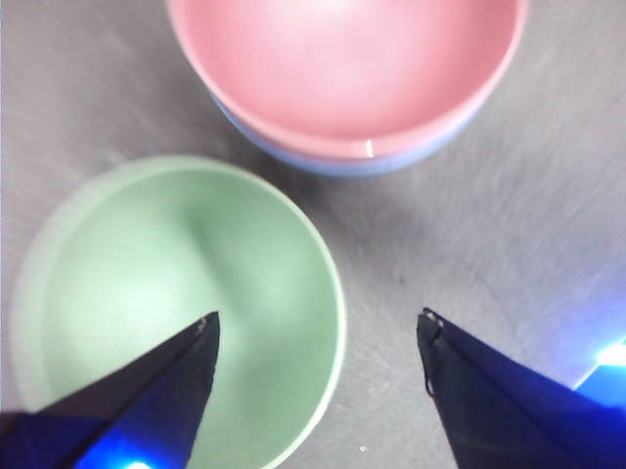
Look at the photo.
Given the spot at <335, 346> and the spot at <336, 248>, return the one closer to the camera.

spot at <335, 346>

the spot at <582, 258> further from lens than the spot at <127, 127>
(yes/no)

No

In three-dimensional space, how far apart are the spot at <461, 367> and the spot at <127, 127> in centimeters? Just the number.

28.7

